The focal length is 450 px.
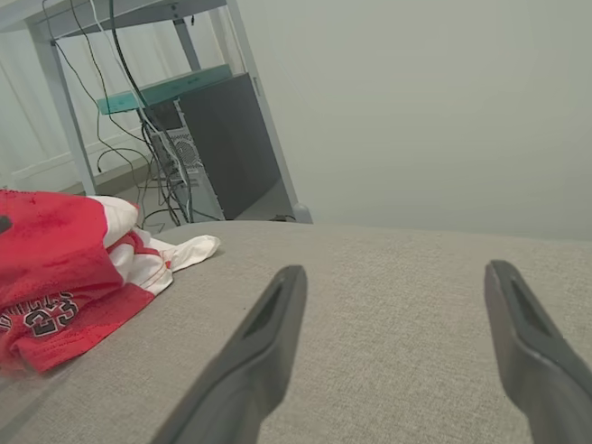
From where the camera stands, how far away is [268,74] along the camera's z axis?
2.766ft

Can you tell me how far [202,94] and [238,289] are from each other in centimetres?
121.7

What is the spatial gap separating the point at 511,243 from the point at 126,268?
330mm

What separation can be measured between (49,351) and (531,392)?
1.204ft

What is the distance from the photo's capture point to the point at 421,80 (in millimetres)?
645

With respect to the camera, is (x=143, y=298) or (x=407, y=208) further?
(x=407, y=208)

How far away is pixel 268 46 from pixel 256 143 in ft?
3.305

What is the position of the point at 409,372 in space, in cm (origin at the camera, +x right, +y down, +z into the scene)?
(6.2, 8.4, 23.9)

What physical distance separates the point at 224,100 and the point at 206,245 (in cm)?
123.2

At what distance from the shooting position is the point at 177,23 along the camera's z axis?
163.9 centimetres

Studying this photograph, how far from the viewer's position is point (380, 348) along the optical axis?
265 mm

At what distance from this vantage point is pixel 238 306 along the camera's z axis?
0.367m

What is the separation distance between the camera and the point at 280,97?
2.789 feet

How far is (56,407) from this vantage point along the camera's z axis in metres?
0.322

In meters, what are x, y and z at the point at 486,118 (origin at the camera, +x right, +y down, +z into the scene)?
(0.269, -0.149, 0.601)

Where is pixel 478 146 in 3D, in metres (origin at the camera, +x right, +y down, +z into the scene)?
(0.269, -0.113, 0.628)

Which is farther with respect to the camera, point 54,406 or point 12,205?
point 12,205

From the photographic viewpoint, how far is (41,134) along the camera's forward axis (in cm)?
221.7

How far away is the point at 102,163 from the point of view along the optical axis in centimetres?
217.3

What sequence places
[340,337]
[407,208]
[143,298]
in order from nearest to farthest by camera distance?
[340,337] → [143,298] → [407,208]

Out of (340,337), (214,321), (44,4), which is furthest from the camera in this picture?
(44,4)

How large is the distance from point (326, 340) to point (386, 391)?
0.216 ft

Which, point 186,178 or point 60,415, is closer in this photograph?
point 60,415
